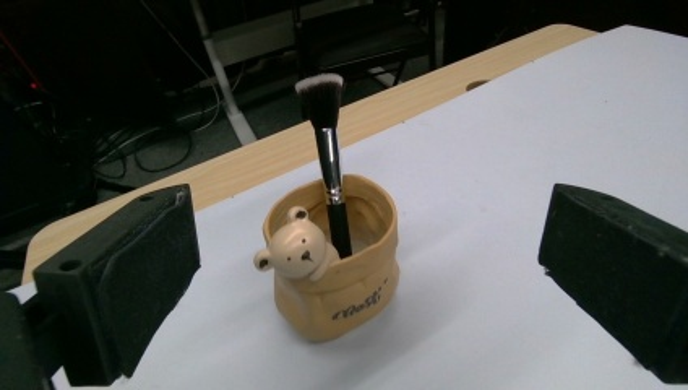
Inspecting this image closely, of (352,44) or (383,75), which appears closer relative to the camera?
(352,44)

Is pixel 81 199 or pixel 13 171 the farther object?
pixel 81 199

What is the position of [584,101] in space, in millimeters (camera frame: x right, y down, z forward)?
(260, -101, 378)

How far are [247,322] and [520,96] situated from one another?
36.4 cm

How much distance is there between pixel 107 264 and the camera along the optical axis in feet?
0.201

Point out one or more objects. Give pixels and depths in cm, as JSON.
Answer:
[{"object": "cup", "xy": [341, 288], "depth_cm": 19.0}]

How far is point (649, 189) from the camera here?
0.933 ft

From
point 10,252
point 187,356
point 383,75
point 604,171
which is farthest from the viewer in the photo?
point 383,75

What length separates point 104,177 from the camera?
1464mm

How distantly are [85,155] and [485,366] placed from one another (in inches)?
68.86

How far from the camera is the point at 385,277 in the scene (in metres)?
0.210

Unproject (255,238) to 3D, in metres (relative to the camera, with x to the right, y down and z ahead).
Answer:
(-0.075, 0.036, 0.296)

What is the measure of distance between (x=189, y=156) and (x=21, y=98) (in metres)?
0.651

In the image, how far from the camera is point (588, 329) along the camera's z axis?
212mm

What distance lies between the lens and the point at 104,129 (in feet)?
5.335

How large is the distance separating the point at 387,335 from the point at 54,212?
154.8 centimetres

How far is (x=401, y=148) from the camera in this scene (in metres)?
0.353

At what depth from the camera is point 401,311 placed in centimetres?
23.0
